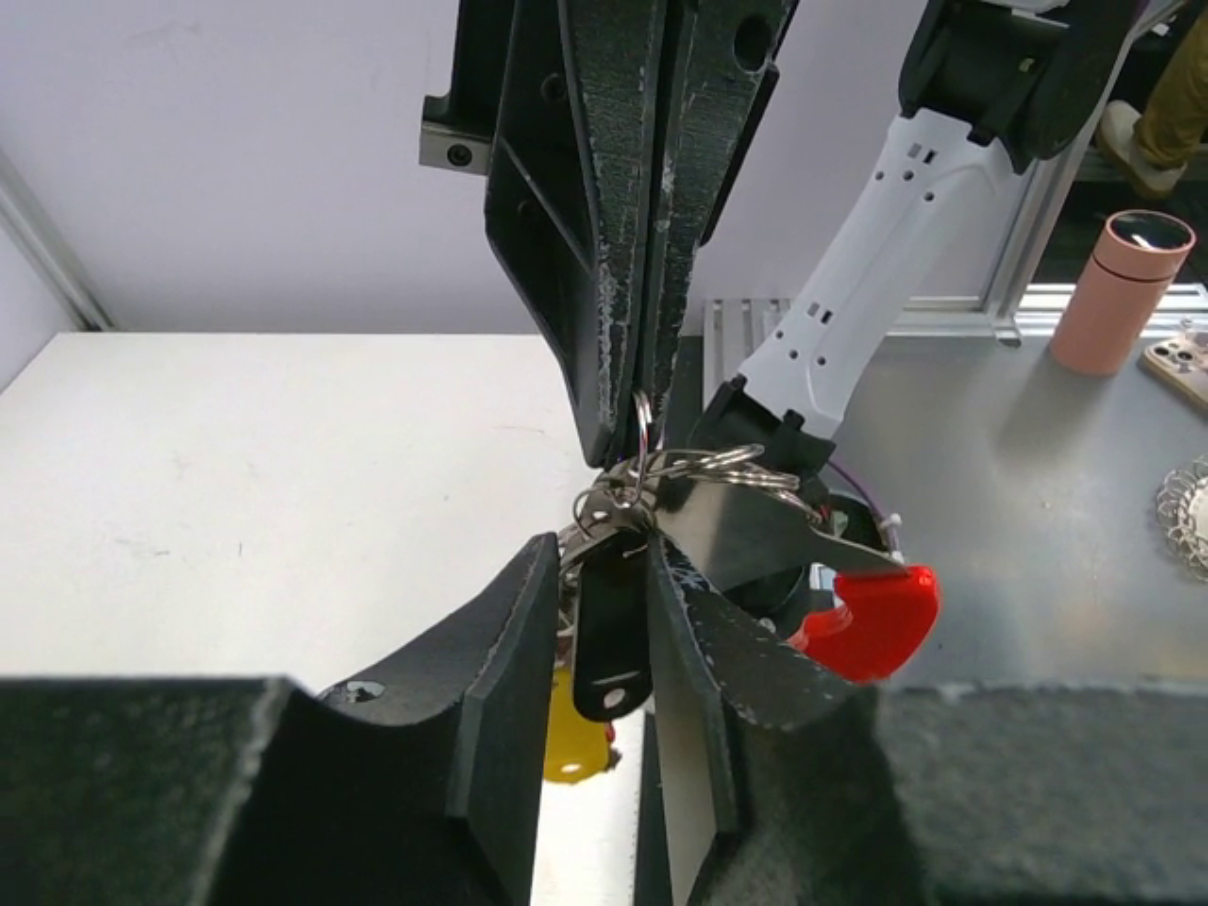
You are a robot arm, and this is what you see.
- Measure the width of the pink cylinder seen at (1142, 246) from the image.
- 62 mm.
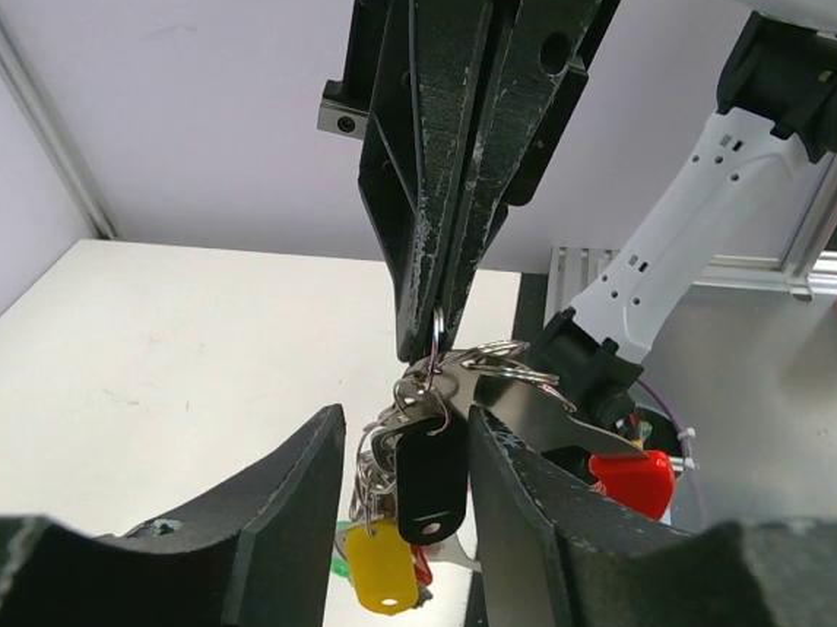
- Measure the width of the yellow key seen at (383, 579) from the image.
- 22 mm.
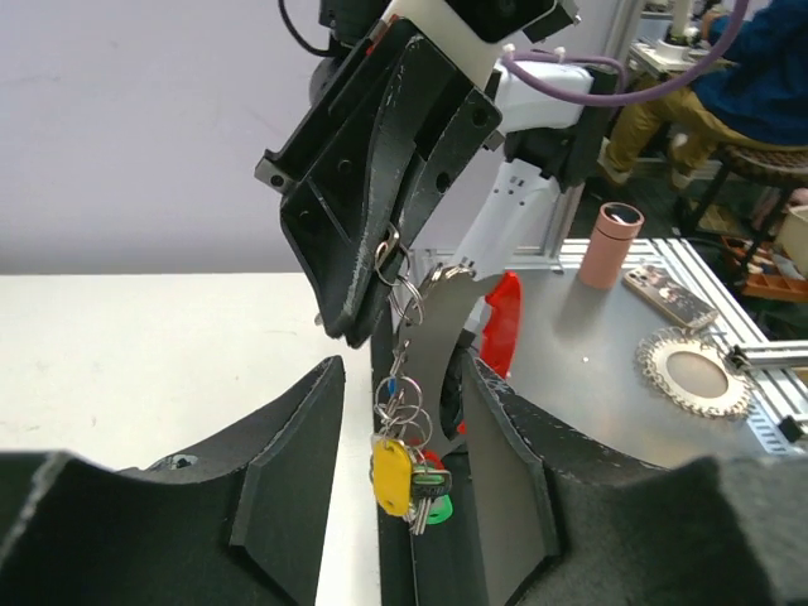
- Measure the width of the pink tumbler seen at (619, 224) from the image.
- 62 mm.
